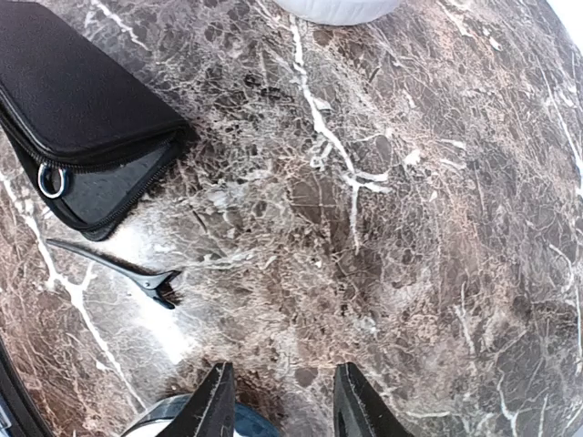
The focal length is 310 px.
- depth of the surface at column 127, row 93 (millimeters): 167
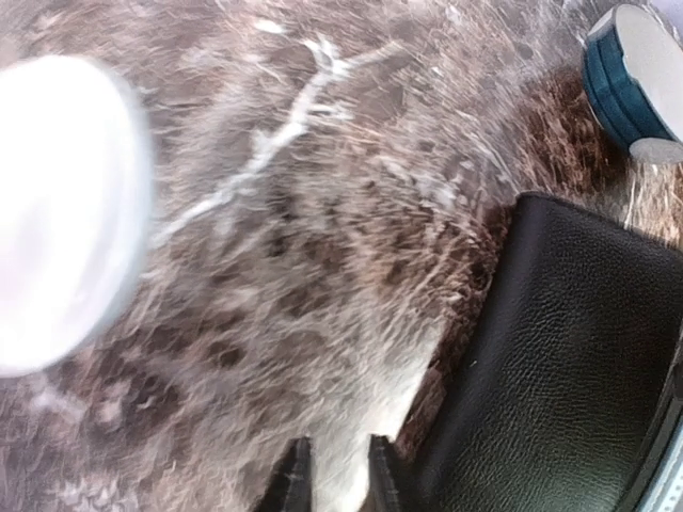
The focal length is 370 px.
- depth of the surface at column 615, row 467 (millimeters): 121
